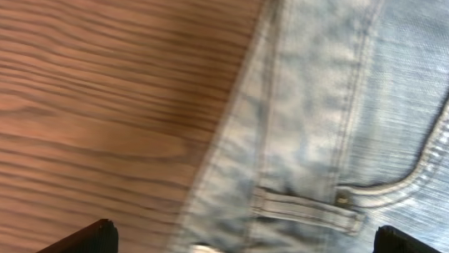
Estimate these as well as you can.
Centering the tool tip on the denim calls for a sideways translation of six centimetres right.
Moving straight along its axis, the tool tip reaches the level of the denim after five centimetres.
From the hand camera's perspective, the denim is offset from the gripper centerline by one centimetre up.
